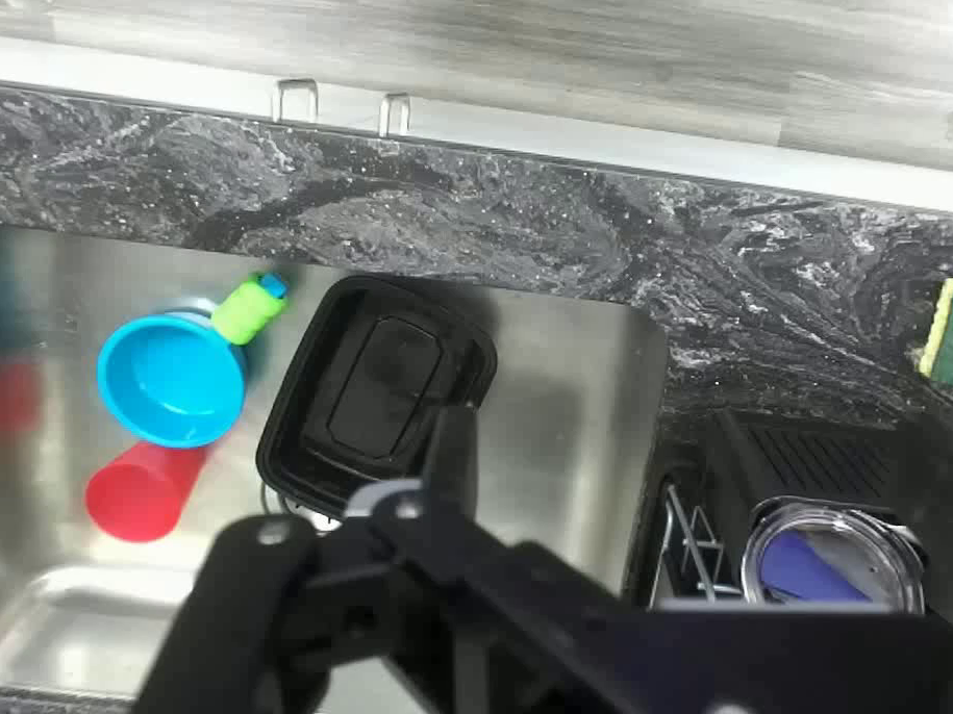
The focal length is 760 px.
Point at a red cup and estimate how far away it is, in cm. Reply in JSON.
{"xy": [132, 501], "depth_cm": 63.4}
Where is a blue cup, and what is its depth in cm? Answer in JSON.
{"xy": [174, 382], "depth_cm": 66.6}
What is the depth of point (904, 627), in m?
0.094
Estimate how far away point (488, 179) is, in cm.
48.1
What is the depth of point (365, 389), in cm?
67.5
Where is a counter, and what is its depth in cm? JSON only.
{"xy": [549, 221], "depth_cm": 49.0}
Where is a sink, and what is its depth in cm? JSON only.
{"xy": [562, 432], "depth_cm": 70.1}
